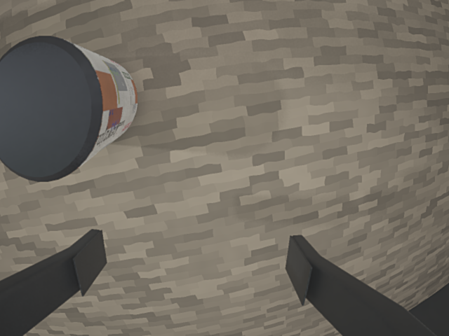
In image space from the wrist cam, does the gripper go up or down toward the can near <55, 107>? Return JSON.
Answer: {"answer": "up"}
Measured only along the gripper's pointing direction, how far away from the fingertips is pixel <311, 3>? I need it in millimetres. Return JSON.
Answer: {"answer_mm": 94}
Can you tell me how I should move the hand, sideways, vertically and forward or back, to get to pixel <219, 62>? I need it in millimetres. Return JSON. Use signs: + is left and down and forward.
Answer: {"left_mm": -16, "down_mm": -125, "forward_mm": 90}
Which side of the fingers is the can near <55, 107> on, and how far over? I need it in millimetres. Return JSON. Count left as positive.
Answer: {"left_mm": 61}
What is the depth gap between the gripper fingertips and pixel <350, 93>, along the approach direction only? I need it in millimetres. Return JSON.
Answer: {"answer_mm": 109}
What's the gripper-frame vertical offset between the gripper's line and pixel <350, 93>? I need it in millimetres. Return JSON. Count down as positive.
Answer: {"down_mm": -107}
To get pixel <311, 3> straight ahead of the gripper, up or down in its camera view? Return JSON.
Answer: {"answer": "up"}
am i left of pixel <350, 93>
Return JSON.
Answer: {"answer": true}
